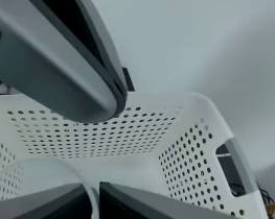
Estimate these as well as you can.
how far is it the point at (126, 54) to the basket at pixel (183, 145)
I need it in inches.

about 26.1 inches

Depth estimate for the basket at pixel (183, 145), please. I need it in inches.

about 12.2 inches

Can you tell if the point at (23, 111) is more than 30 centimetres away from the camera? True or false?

false

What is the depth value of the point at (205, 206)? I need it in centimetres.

about 24.5 centimetres

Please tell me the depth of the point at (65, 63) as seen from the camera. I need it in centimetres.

about 6.7 centimetres

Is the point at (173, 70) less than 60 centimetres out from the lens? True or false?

false

